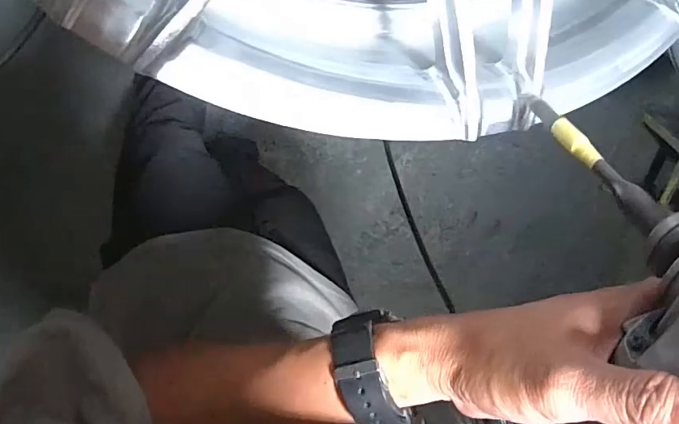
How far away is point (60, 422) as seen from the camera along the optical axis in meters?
0.212

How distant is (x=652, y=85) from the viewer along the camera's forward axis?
1643 millimetres

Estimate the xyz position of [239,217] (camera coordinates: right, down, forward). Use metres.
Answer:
(-0.116, 0.006, 0.566)

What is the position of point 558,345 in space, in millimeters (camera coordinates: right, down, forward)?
(88, 54, 181)

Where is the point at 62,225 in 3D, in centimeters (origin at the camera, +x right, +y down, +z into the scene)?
(-30.2, 1.4, 48.0)

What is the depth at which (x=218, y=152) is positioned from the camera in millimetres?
640

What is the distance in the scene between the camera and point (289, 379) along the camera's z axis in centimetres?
23.4

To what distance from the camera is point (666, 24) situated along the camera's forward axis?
0.286 meters

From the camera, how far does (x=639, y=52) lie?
294 millimetres

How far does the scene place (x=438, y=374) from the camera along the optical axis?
21.4cm

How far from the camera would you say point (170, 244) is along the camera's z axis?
0.478 meters

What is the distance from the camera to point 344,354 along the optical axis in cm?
23.1
